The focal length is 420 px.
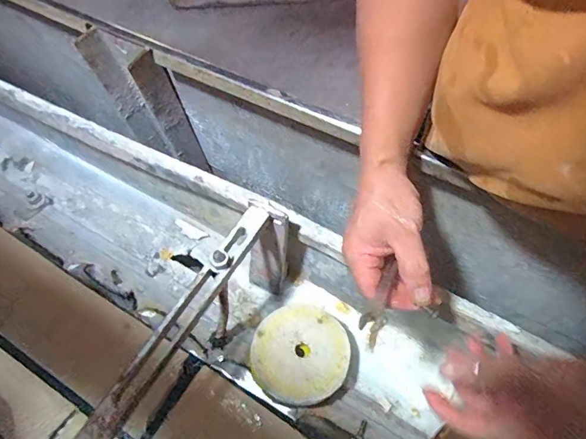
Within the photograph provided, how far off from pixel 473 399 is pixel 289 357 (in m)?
0.228

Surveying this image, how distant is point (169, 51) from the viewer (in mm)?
515

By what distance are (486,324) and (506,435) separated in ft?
0.440

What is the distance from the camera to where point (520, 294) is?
55.0 cm

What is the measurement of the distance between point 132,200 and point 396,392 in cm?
49.9

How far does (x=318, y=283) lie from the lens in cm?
59.6

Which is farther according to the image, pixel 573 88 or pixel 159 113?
pixel 159 113

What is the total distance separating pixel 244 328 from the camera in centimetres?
57.9

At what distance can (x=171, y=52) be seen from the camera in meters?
0.513

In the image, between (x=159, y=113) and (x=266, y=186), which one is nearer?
(x=159, y=113)

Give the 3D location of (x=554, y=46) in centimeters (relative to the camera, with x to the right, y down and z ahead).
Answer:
(14.1, -9.4, 22.7)

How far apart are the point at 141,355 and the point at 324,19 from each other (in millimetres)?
1820

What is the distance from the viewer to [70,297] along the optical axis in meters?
0.613

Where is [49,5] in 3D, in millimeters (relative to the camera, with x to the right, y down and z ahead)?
(-322, -283, 559)

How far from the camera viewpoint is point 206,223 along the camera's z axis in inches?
25.58

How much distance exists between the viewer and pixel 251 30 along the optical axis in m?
1.886

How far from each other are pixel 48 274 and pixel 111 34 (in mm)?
353

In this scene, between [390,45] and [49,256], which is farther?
[49,256]

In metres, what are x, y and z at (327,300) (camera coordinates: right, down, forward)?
(0.049, 0.114, 0.596)

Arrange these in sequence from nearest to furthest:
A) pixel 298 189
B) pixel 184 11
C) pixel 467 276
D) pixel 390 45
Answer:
pixel 390 45 < pixel 467 276 < pixel 298 189 < pixel 184 11

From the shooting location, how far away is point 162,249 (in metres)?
0.656

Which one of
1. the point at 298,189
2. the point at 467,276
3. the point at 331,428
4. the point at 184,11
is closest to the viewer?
the point at 331,428

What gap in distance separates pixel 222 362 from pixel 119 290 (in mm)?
189
